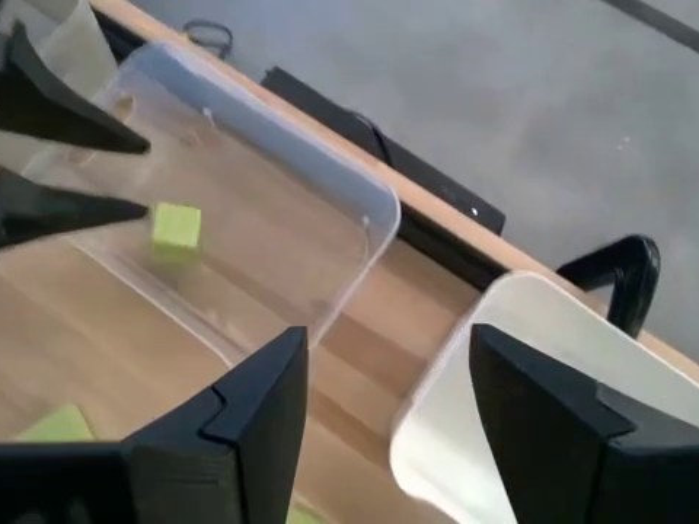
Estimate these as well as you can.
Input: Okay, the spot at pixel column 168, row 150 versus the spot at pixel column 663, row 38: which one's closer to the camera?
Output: The spot at pixel column 168, row 150.
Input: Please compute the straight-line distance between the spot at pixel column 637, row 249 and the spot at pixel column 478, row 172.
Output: About 101.3 cm.
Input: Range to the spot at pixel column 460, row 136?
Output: About 132.3 cm.
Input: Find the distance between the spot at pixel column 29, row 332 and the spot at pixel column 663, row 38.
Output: About 179.3 cm.
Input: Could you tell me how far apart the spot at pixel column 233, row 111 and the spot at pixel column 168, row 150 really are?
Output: About 6.0 cm.
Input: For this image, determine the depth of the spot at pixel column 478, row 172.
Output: About 129.3 cm.
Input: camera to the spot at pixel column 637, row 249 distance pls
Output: About 32.1 cm.
